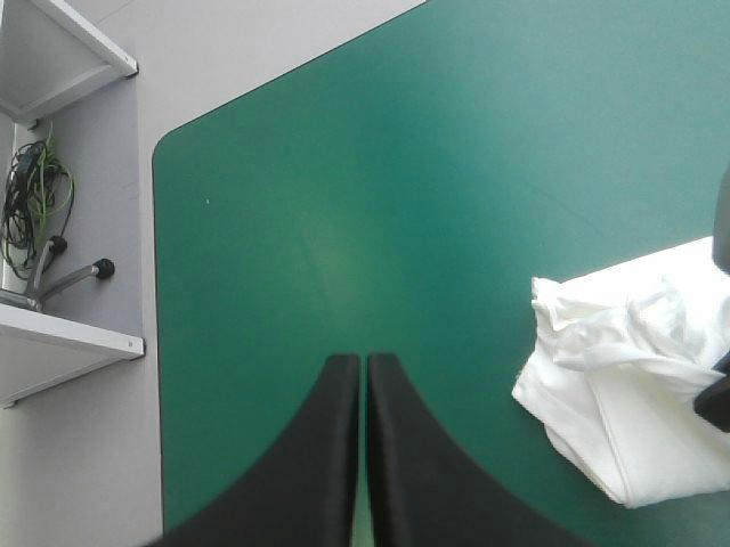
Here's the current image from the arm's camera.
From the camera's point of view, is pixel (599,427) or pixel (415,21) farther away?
pixel (415,21)

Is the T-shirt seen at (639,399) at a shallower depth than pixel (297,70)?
yes

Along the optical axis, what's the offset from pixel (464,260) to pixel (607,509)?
-0.101 m

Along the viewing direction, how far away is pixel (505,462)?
0.401 m

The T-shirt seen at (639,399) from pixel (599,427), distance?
0.033 m

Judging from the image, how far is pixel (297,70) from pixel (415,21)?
0.141 m

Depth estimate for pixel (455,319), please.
0.453 m

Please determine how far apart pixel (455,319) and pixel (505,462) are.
0.110 m

